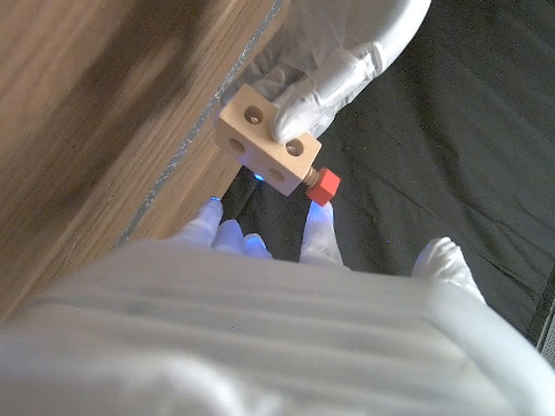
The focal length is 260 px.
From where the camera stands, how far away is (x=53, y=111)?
18.3 centimetres

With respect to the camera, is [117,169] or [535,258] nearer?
[117,169]

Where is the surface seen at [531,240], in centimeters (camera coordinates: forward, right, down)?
(62.5, 66.3, 8.0)

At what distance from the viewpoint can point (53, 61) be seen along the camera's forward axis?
0.553 ft

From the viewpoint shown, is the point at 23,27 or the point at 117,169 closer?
the point at 23,27

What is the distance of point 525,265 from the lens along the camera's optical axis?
24.22 inches

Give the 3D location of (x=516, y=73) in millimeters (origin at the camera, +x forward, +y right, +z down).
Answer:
(698, 680, -353)

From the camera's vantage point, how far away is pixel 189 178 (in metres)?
0.403

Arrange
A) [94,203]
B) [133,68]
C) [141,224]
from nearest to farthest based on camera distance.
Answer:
1. [133,68]
2. [94,203]
3. [141,224]

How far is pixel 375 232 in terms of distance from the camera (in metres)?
0.616

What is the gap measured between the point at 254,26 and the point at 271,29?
0.175 feet

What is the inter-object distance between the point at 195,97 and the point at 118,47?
0.384 ft

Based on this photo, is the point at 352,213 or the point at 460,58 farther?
the point at 460,58

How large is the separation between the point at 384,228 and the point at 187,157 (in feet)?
1.562

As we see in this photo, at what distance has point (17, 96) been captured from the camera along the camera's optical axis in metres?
0.162

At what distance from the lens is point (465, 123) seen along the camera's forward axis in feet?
2.200

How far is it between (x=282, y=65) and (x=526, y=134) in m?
0.839

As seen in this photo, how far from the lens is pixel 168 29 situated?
9.01 inches

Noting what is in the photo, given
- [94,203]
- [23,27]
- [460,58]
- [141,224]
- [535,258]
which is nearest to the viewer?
[23,27]

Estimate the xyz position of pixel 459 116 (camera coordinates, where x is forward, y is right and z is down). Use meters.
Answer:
(0.673, 0.496, -0.230)

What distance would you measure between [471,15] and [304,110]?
903mm

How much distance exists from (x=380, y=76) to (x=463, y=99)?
0.236 m

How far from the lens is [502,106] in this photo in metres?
0.681
